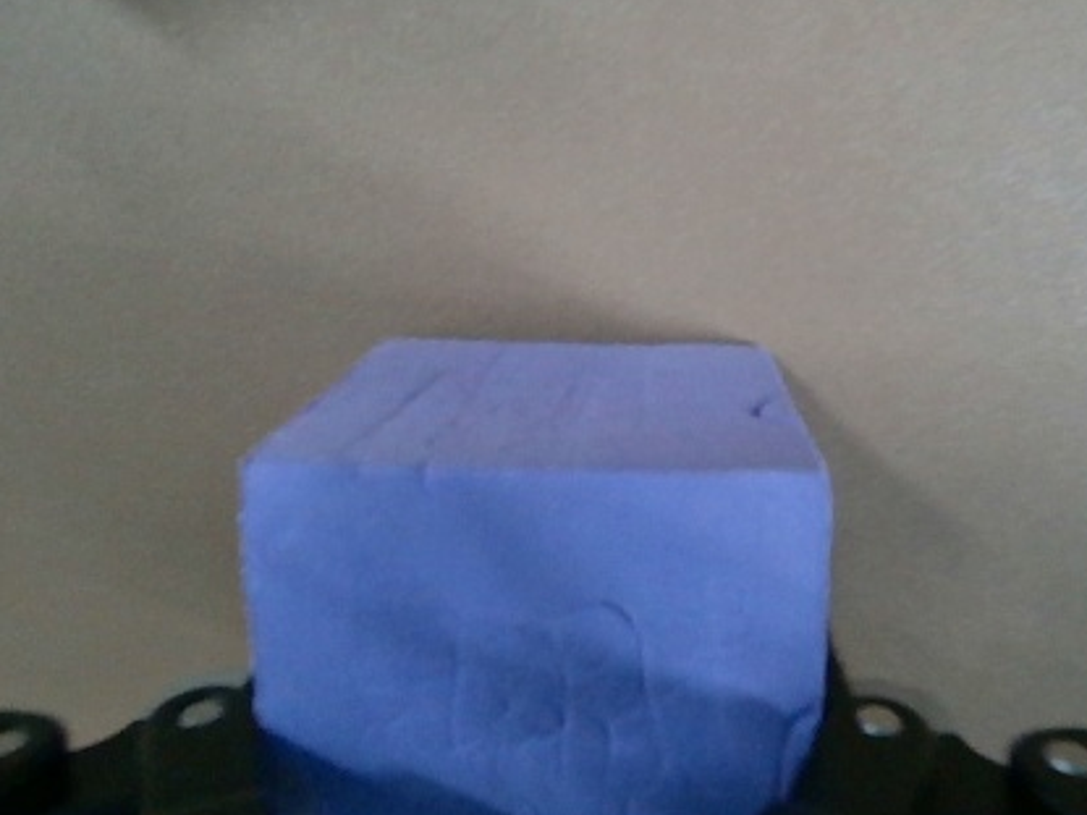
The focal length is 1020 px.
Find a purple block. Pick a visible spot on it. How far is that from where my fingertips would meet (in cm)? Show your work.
Where the fingertips would meet: at (568, 651), depth ≈ 16.4 cm
Purple block: at (538, 559), depth ≈ 10.3 cm
Forward = object depth - fingertip depth = 10.3 - 16.4 = -6.1 cm
Right of the fingertips ≈ 0.1 cm
Down from the fingertips ≈ -3.3 cm
Straight-line distance = √(forward² + right² + down²) = √((-6.1)² + 0.1² + (-3.3)²) = 6.9 cm
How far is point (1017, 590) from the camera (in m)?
0.16
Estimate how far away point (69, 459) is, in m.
0.17
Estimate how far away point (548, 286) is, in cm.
15.9
